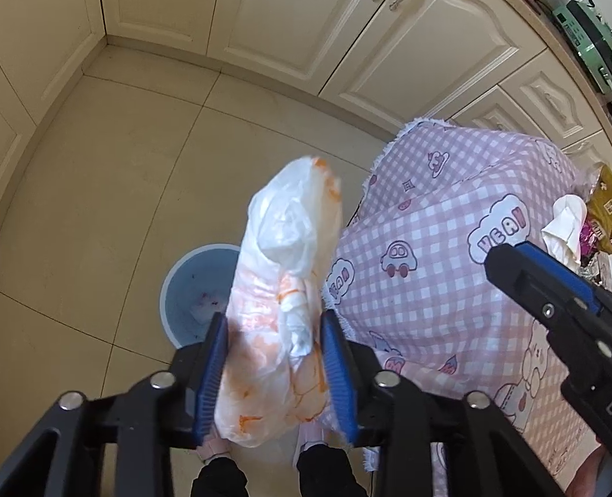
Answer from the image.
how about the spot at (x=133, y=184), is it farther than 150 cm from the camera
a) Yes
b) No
b

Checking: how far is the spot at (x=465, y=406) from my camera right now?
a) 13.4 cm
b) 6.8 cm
b

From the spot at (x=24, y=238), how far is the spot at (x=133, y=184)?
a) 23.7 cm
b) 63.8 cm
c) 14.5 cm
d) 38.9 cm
d

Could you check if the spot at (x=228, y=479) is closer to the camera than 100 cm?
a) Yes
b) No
a

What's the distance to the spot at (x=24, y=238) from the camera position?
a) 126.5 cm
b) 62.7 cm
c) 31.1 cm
b

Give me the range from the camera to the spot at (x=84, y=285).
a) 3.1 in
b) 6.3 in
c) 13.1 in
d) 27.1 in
d

